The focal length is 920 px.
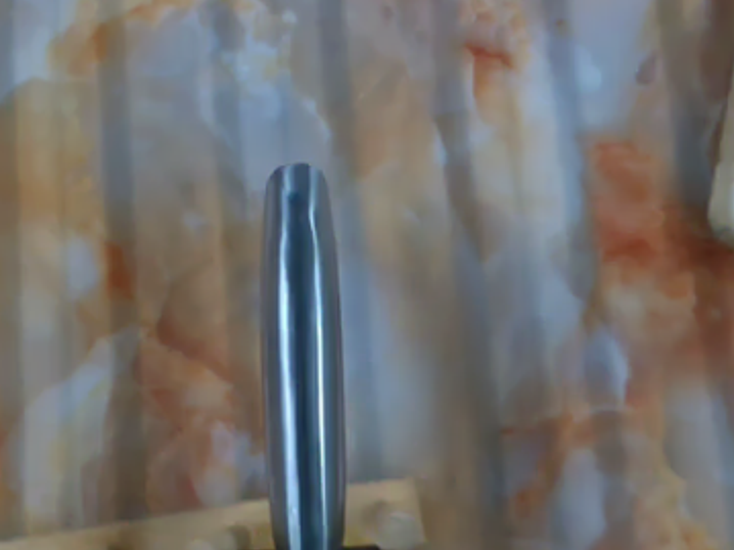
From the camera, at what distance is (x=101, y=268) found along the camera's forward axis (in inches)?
12.54

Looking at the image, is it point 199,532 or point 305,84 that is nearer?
point 199,532

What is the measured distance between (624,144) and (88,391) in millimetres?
205

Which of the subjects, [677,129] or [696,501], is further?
[677,129]

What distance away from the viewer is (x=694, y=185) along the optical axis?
32.9cm

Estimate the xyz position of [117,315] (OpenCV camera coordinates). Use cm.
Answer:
(-8.6, 1.4, 31.6)

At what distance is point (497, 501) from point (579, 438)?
0.035m

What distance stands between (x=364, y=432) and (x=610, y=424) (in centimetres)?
8.2

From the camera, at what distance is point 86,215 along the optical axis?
12.69 inches

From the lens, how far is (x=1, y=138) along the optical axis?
1.073 ft

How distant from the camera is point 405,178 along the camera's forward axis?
0.328 meters

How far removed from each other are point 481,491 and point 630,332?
0.074 metres

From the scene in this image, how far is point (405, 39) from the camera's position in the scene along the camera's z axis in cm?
33.8

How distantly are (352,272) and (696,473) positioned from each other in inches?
5.20

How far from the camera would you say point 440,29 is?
1.112 ft

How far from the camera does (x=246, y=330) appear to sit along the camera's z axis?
31.6cm

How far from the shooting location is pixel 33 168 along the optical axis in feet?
1.067

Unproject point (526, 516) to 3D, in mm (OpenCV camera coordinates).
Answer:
(53, 80, 306)

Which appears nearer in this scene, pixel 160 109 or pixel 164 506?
pixel 164 506

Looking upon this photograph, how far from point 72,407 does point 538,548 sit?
0.163m

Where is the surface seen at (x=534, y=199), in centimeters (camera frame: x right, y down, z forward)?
(5.8, -2.6, 32.8)
